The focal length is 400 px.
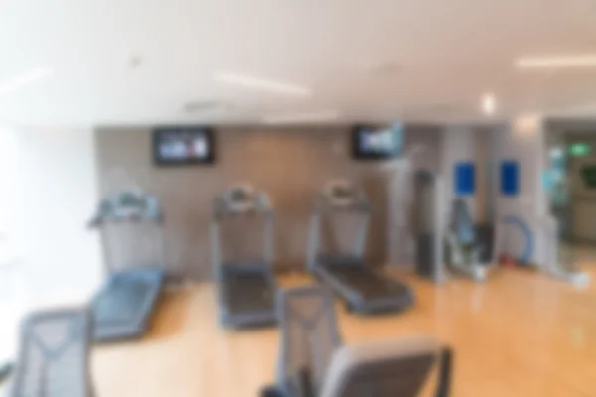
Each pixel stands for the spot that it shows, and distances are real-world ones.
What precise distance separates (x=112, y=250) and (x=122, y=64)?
4.19 metres

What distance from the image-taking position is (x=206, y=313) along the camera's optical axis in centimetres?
506

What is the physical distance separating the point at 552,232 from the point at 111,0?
675cm

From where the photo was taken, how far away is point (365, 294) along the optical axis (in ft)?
16.2

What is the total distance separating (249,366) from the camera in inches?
142

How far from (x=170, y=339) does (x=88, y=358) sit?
1.94 meters

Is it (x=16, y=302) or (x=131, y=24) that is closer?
(x=131, y=24)

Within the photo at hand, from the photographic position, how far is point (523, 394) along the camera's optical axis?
3.07 meters

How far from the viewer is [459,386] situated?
319 cm

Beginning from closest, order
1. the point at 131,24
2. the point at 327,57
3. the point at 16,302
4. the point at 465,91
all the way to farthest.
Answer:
the point at 131,24, the point at 327,57, the point at 465,91, the point at 16,302

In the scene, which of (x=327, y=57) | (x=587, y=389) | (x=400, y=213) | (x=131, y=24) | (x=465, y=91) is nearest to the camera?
(x=131, y=24)

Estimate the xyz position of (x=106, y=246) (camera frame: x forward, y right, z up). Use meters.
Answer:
(6.02, -2.86, -0.72)

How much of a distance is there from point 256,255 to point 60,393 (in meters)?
4.27

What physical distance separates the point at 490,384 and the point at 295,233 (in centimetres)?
388

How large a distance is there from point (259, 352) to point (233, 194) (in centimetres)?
258

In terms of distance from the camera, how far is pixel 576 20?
6.57 ft

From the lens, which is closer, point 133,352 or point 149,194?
point 133,352

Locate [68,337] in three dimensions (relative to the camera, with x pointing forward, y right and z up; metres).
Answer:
(2.38, -1.36, -0.82)

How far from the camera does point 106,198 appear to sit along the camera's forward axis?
5.71 metres

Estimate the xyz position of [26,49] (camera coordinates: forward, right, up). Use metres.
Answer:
(2.32, -1.57, 0.86)

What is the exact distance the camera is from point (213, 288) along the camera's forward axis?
6.11 meters

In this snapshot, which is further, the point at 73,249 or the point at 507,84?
the point at 73,249

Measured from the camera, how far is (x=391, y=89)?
12.6ft
